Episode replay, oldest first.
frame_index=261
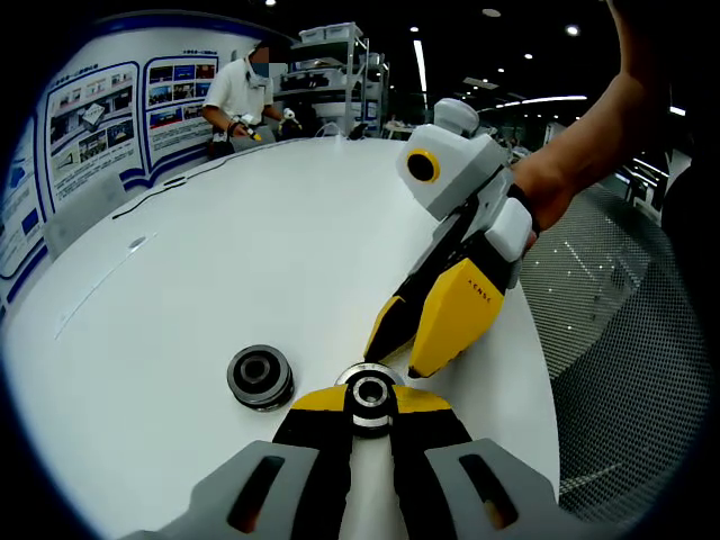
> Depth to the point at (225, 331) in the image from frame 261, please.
approximately 167 mm
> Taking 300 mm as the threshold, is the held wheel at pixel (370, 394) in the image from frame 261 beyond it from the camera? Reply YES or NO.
NO
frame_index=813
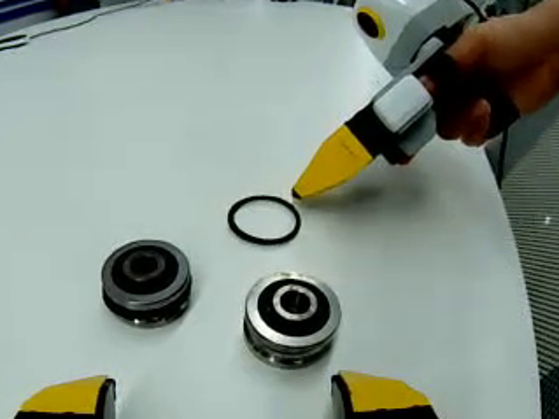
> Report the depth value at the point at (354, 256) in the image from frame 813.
approximately 208 mm
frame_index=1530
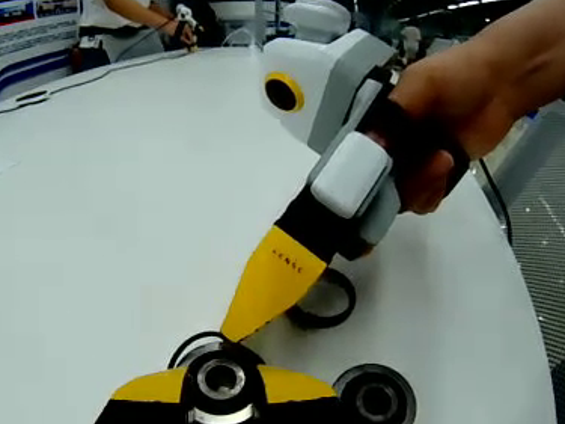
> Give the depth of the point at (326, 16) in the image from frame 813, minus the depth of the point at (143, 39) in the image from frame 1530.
-274 mm
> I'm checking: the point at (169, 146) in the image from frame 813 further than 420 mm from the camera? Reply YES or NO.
NO
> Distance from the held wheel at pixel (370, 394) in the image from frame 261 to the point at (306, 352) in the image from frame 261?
approximately 60 mm
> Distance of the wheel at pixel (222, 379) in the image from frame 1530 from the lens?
approximately 117 mm
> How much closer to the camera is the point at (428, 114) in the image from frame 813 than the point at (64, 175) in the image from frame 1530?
67 mm
